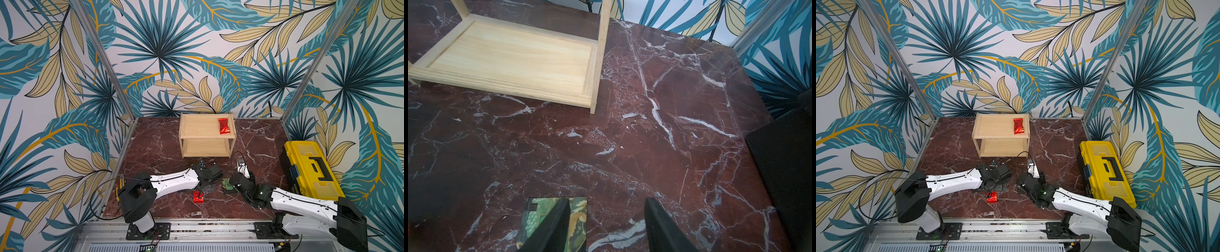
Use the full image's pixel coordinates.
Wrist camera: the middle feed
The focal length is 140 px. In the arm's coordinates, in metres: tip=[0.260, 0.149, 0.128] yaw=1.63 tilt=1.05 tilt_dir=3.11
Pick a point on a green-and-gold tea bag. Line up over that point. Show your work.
Green-and-gold tea bag: at (532, 218)
Spot straight below the gripper: (594, 214)
Offset right in the image ≈ -0.076 m
Offset up in the image ≈ -0.005 m
Image right, in the arm's axes = (cos(yaw), sin(yaw)) = (cos(1.63), sin(1.63)) = (-0.059, 0.998)
Image up, in the arm's axes = (-sin(yaw), cos(yaw)) = (-0.998, -0.059)
Move = offset right × image right + offset up × image up = -0.076 × (-0.059, 0.998) + (-0.005) × (-0.998, -0.059) = (0.009, -0.076) m
New position = tip + move = (0.260, 0.149) + (0.009, -0.076) = (0.269, 0.073) m
Length of the move = √(0.009² + (-0.076)²) = 0.077 m
Lined up before moving (within 0.02 m)? 0.077 ≥ 0.02, so no
